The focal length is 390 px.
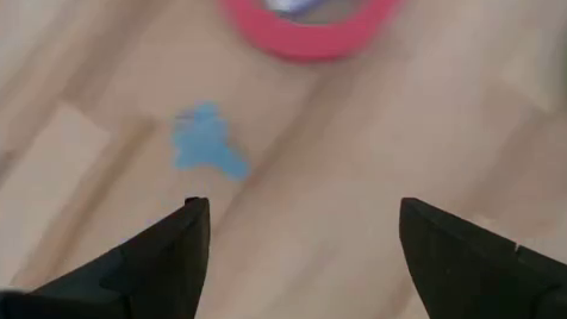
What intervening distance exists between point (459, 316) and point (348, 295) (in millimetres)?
201

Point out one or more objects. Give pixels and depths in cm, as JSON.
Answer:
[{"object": "red roll", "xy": [310, 42], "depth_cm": 22.9}, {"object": "small blue scrap", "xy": [207, 145], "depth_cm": 21.9}]

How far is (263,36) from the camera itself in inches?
9.01

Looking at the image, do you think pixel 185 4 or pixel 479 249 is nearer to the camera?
pixel 479 249

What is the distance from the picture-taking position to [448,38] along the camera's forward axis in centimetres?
25.6

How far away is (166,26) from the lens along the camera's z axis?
25.2cm

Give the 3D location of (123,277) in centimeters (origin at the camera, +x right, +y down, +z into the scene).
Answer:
(-2.6, 1.9, 6.2)

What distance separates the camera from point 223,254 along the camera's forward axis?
267 mm

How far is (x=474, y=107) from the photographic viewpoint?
0.855 feet

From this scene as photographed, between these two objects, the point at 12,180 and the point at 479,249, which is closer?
the point at 479,249

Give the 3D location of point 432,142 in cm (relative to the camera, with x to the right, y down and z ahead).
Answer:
(10.1, -1.2, 26.2)

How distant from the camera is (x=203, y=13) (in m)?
0.252

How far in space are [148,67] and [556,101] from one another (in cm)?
27.6

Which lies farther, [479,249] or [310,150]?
[310,150]

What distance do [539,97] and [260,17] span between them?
0.193m

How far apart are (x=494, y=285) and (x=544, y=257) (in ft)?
0.038

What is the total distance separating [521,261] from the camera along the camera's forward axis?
2.75 inches

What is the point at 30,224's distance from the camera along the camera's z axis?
262mm
